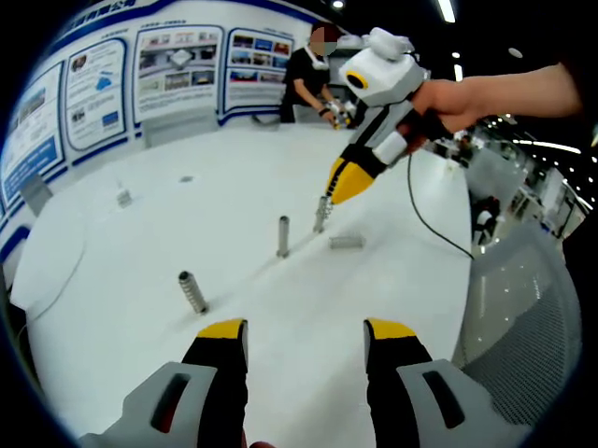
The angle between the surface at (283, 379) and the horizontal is 0 degrees.
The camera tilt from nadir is 54 degrees.
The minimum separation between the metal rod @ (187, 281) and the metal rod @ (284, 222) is 11 cm.
